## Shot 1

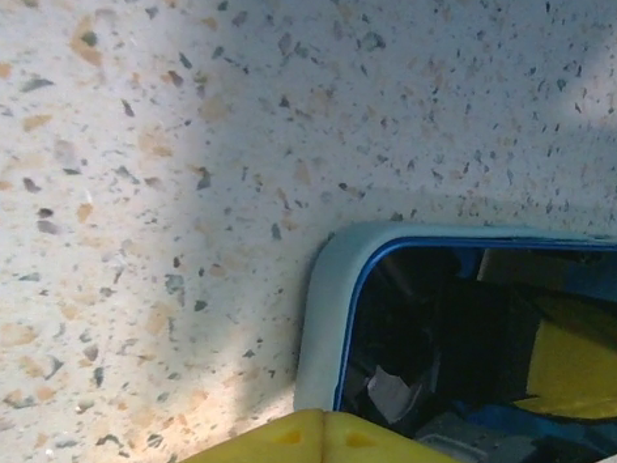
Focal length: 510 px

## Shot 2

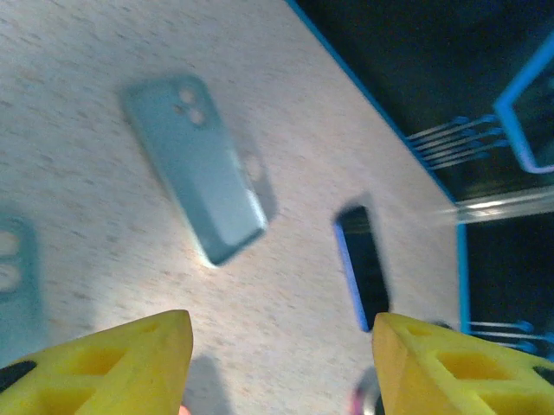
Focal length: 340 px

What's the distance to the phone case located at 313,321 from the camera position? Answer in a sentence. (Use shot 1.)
In camera coordinates, the phone case located at 313,321 has a depth of 96 mm.

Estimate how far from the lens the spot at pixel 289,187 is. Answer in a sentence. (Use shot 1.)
The camera is separated from the spot at pixel 289,187 by 94 mm.

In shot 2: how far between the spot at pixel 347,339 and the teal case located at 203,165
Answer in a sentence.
The straight-line distance between the spot at pixel 347,339 and the teal case located at 203,165 is 249 mm.

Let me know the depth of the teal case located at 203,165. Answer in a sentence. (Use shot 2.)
The range from the camera to the teal case located at 203,165 is 279 mm.

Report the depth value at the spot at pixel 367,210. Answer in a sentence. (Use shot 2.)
The z-distance from the camera to the spot at pixel 367,210 is 442 mm.

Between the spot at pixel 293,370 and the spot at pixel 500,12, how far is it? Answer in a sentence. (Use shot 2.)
Measured point to point, the spot at pixel 500,12 and the spot at pixel 293,370 are 490 mm apart.

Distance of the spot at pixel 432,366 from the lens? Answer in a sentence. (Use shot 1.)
Looking through the camera, the spot at pixel 432,366 is about 109 mm away.

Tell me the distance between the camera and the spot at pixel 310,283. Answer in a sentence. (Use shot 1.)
The z-distance from the camera to the spot at pixel 310,283 is 98 mm.

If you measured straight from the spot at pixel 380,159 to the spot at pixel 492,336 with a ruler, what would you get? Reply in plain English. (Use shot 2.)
Straight-line distance, the spot at pixel 380,159 to the spot at pixel 492,336: 444 mm.

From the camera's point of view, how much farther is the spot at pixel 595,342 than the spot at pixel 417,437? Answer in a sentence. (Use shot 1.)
Relative to the camera, the spot at pixel 595,342 is deeper than the spot at pixel 417,437 by 33 mm.

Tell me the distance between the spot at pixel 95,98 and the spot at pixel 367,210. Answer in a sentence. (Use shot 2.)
distance from the spot at pixel 95,98 to the spot at pixel 367,210 is roughly 333 mm

